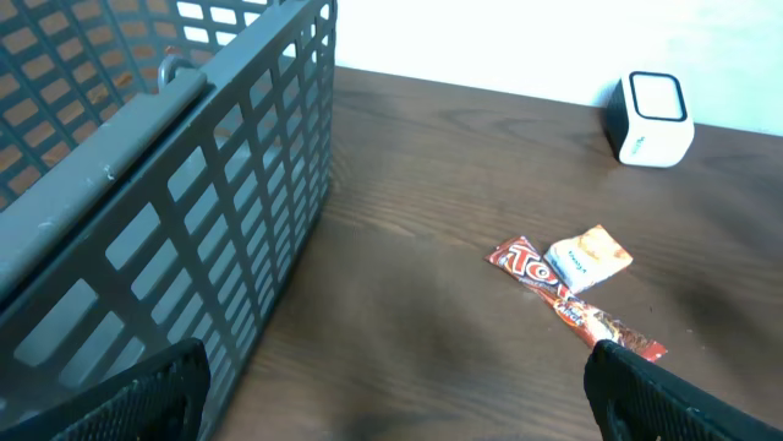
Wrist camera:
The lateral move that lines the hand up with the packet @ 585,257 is 19.6 centimeters to the right.
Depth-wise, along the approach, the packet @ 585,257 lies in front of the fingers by 27.7 centimeters.
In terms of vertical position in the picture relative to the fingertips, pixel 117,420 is further down.
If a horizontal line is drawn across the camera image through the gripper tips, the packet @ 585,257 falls above it.
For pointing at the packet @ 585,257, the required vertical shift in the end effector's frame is down.
